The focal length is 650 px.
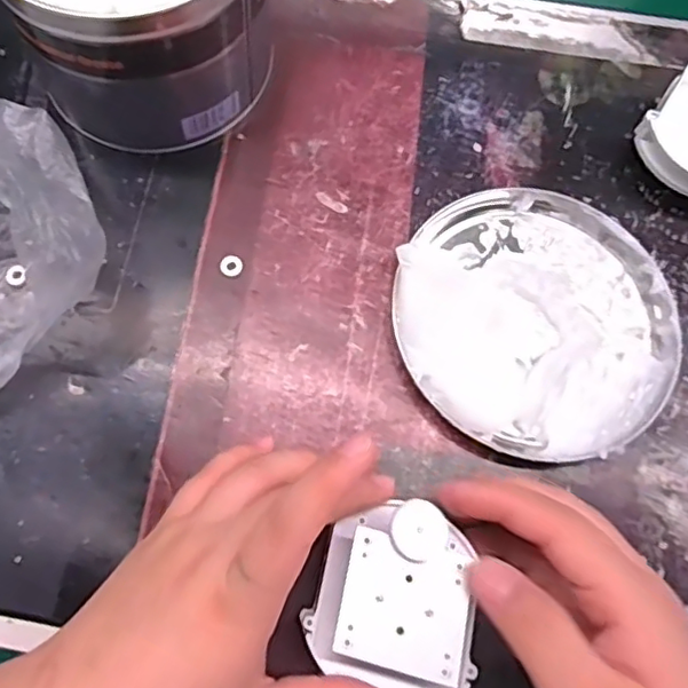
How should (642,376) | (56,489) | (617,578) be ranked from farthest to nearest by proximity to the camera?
(642,376)
(56,489)
(617,578)

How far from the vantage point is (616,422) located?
0.314m

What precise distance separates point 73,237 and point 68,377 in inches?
3.09

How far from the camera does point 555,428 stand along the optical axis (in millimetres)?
311

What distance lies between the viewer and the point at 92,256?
25.8 centimetres

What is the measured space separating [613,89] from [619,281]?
115 millimetres

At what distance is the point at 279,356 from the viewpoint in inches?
12.15

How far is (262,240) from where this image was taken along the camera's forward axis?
32.1cm

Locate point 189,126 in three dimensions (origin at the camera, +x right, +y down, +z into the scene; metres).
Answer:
(-0.080, -0.112, 0.314)

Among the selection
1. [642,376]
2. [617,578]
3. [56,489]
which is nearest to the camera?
[617,578]

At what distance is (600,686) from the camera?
21.9cm

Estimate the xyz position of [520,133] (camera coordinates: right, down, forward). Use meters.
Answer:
(0.094, -0.116, 0.354)

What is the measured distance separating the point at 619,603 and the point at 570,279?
154 millimetres

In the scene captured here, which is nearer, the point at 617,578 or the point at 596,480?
the point at 617,578

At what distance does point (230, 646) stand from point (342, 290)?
163 mm

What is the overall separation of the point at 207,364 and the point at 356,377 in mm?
70

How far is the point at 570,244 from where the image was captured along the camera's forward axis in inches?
13.35

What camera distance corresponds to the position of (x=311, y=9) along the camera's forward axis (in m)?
0.356

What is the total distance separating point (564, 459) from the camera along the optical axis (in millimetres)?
298

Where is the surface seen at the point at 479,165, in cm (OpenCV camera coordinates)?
(7.0, -9.7, 34.5)

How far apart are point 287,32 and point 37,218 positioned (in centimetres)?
19.6

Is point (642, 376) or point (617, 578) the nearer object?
point (617, 578)
